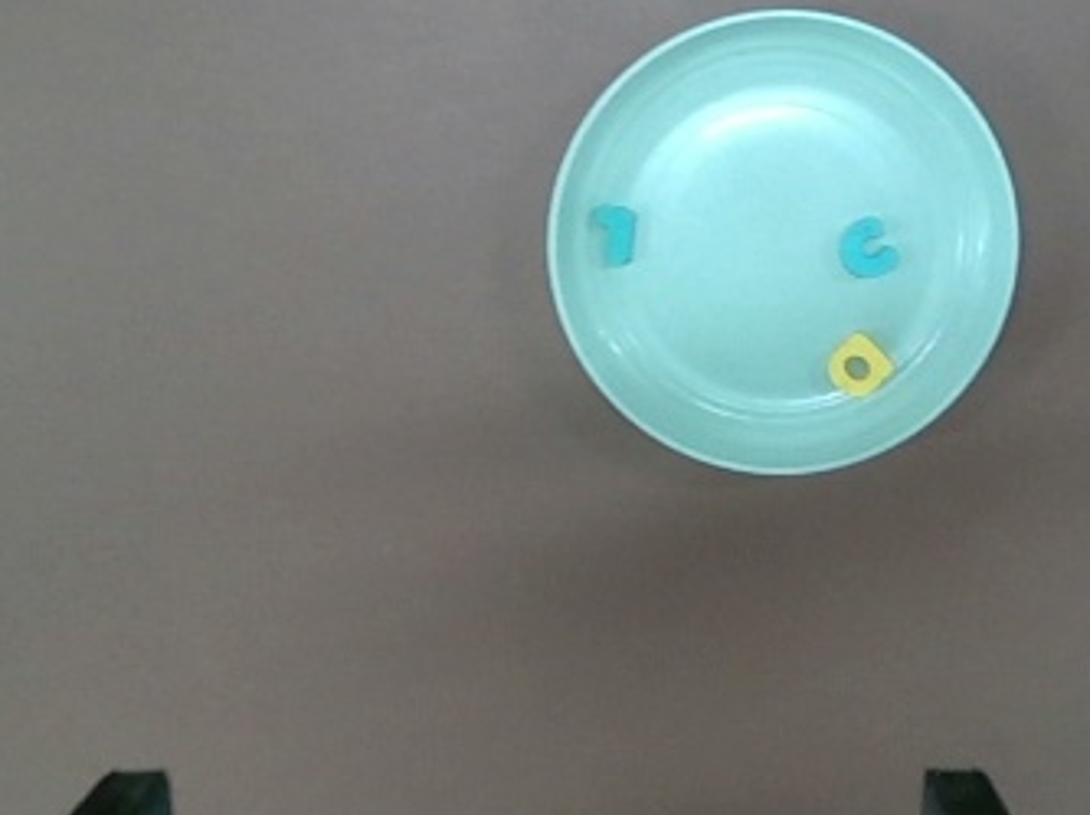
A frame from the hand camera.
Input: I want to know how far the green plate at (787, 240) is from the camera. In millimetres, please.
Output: 555 mm.
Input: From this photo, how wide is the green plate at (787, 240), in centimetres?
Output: 19.7 cm.
